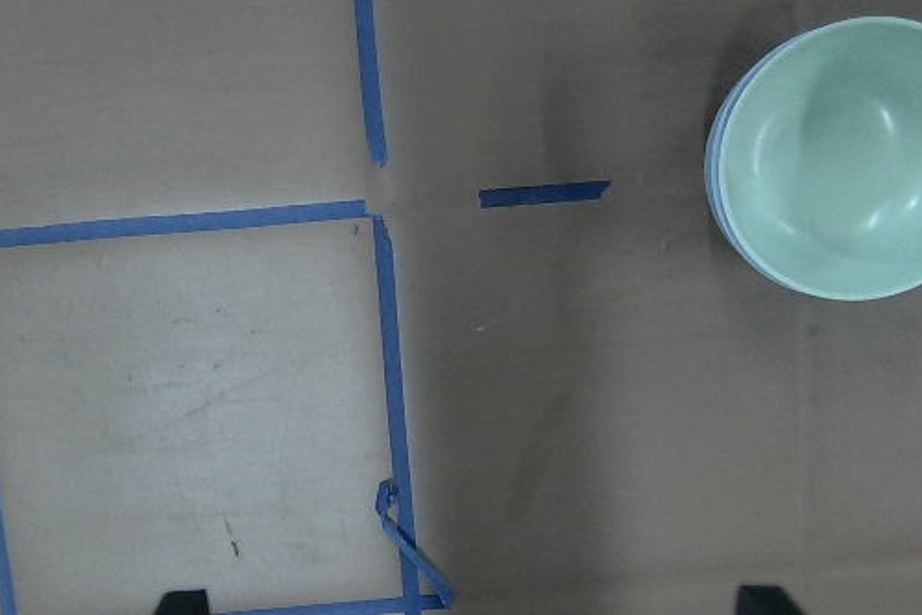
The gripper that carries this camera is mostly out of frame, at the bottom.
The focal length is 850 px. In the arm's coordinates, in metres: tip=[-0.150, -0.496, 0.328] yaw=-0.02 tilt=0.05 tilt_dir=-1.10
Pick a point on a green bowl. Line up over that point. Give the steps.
Green bowl: at (852, 156)
Where the gripper would land: (420, 304)
Offset right in the image: about 0.238 m
Offset up in the image: about 0.082 m
Image right, in the arm's axes = (cos(yaw), sin(yaw)) = (cos(-0.02), sin(-0.02)) = (1.000, -0.020)
Image up, in the arm's axes = (-sin(yaw), cos(yaw)) = (0.020, 1.000)
Move = offset right * image right + offset up * image up = 0.238 * (1.000, -0.020) + 0.082 * (0.020, 1.000) = (0.240, 0.077) m
New position = tip + move = (-0.150, -0.496) + (0.240, 0.077) = (0.090, -0.419) m
Distance to move = sqrt(0.240^2 + 0.077^2) = 0.252 m
Lined up before the move (within 0.02 m)? 0.252 >= 0.02, so no
